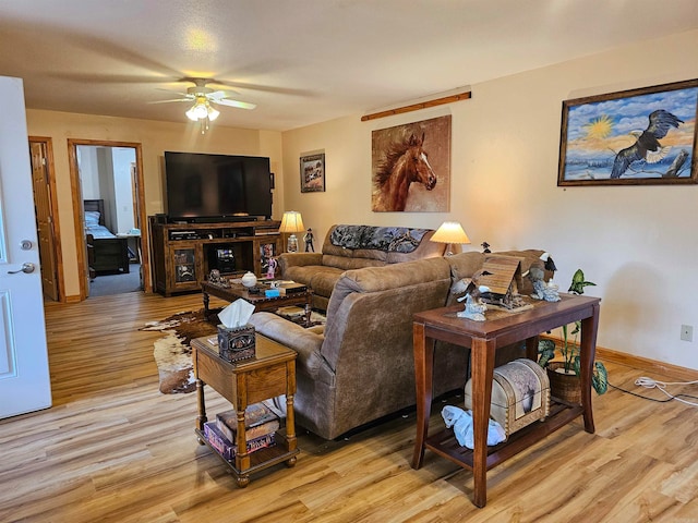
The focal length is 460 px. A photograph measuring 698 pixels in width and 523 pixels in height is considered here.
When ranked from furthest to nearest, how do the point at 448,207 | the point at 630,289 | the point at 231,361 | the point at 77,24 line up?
the point at 448,207 → the point at 630,289 → the point at 77,24 → the point at 231,361

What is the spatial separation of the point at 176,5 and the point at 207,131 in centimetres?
435

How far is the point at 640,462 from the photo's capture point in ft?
7.36

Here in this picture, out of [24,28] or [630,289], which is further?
[630,289]

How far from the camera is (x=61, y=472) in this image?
220cm

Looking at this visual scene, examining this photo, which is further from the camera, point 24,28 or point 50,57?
point 50,57

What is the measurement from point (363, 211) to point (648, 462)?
14.4 feet

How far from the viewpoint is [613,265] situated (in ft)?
11.8

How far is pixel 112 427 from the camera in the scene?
2631 millimetres

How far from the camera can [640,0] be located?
261cm

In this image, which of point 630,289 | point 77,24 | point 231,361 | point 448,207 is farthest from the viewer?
point 448,207

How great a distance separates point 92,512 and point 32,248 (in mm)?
1667

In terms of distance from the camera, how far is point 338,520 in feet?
6.06

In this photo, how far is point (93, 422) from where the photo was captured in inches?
106

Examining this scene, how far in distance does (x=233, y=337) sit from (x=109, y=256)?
7.47 meters

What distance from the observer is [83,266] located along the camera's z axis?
6.11 meters

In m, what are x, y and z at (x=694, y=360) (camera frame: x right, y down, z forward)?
(2.46, 0.70, 3.25)

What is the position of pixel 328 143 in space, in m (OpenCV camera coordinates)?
(-0.29, -1.71, 6.58)

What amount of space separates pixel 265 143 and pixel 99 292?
3416 mm

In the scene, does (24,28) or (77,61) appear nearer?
(24,28)

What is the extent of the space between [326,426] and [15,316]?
80.7 inches

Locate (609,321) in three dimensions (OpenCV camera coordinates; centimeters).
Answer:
(210, 49, 368)

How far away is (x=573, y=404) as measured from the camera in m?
2.56
